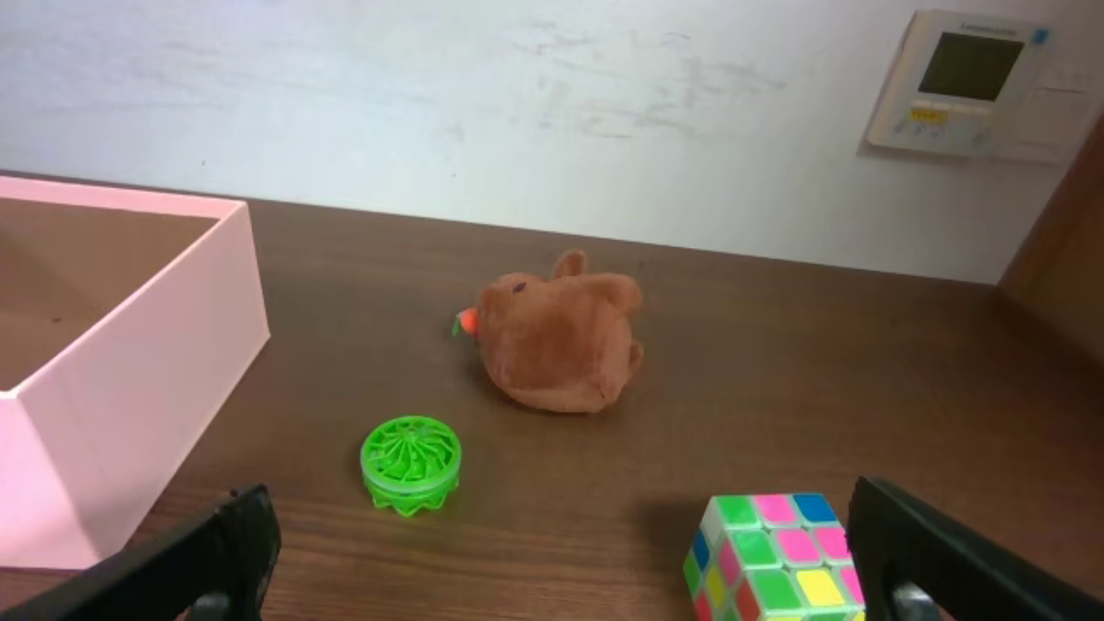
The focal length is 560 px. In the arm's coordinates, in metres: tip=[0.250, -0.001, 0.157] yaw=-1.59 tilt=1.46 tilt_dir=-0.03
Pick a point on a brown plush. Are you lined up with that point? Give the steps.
Brown plush: at (561, 351)
Spot straight below the gripper: below the image
Gap right in the image ≈ 0.021 m
Gap up in the image ≈ 0.216 m
Image right, in the arm's axes = (cos(yaw), sin(yaw)) = (cos(-1.59), sin(-1.59)) = (-0.019, -1.000)
Image up, in the arm's axes = (-sin(yaw), cos(yaw)) = (1.000, -0.019)
Move = gap right × image right + gap up × image up = 0.021 × (-0.019, -1.000) + 0.216 × (1.000, -0.019) = (0.216, -0.025) m
New position = tip + move = (0.250, -0.001) + (0.216, -0.025) = (0.466, -0.026) m
Distance to move = √(0.216² + (-0.025)²) = 0.217 m
Lined up (within 0.02 m)? 0.217 ≥ 0.02, so no
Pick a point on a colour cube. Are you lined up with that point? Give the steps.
Colour cube: at (768, 570)
Spot straight below the gripper: below the image
Gap right in the image ≈ 0.103 m
Gap up in the image ≈ 0.076 m
Image right, in the arm's axes = (cos(yaw), sin(yaw)) = (cos(-1.59), sin(-1.59)) = (-0.019, -1.000)
Image up, in the arm's axes = (-sin(yaw), cos(yaw)) = (1.000, -0.019)
Move = gap right × image right + gap up × image up = 0.103 × (-0.019, -1.000) + 0.076 × (1.000, -0.019) = (0.074, -0.104) m
New position = tip + move = (0.250, -0.001) + (0.074, -0.104) = (0.324, -0.105) m
Distance to move = √(0.074² + (-0.104)²) = 0.128 m
Lined up (within 0.02 m)? 0.128 ≥ 0.02, so no
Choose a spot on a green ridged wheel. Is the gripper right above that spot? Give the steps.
Green ridged wheel: at (411, 447)
Spot straight below the gripper: below the image
Gap right in the image ≈ -0.057 m
Gap up in the image ≈ 0.154 m
Image right, in the arm's axes = (cos(yaw), sin(yaw)) = (cos(-1.59), sin(-1.59)) = (-0.019, -1.000)
Image up, in the arm's axes = (-sin(yaw), cos(yaw)) = (1.000, -0.019)
Move = gap right × image right + gap up × image up = -0.057 × (-0.019, -1.000) + 0.154 × (1.000, -0.019) = (0.155, 0.054) m
New position = tip + move = (0.250, -0.001) + (0.155, 0.054) = (0.405, 0.053) m
Distance to move = √(0.155² + 0.054²) = 0.164 m
Lined up (within 0.02 m)? 0.164 ≥ 0.02, so no
